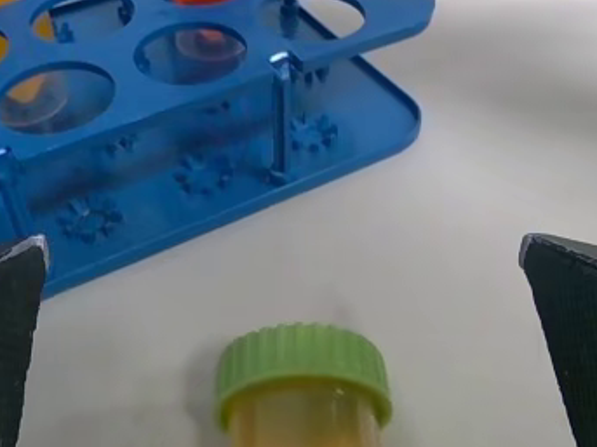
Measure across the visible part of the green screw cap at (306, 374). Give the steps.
Physical size ≈ 3.2 cm
Edge pixels: (215, 377), (384, 373)
Size in pixels = √((384 − 215)² + (377 − 373)²) = 169 px
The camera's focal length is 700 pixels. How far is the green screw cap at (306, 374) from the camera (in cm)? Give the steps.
Depth = focal length × physical size ÷ size in pixels = 700 × 3.2 ÷ 169 = 13.3 cm
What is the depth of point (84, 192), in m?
0.200
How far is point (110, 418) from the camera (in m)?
0.154
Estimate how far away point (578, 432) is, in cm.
8.8
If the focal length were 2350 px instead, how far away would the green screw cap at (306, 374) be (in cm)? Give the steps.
Depth = focal length × physical size ÷ size in pixels = 2350 × 3.2 ÷ 169 = 44.5 cm
